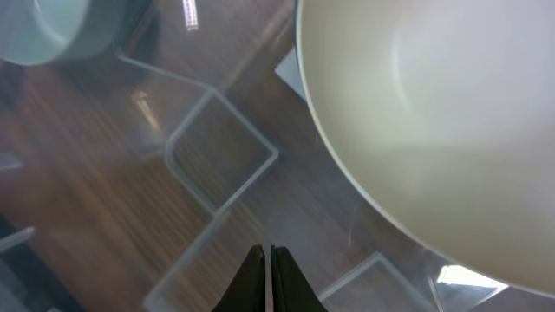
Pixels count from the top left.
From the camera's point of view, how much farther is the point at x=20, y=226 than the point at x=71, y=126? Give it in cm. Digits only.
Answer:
3.9
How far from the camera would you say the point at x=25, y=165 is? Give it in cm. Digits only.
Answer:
26.9
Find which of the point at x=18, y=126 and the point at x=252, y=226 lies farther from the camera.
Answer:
point at x=18, y=126
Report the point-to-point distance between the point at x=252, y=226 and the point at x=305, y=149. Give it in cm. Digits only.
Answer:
7.6
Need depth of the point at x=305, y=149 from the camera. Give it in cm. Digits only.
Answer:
20.2
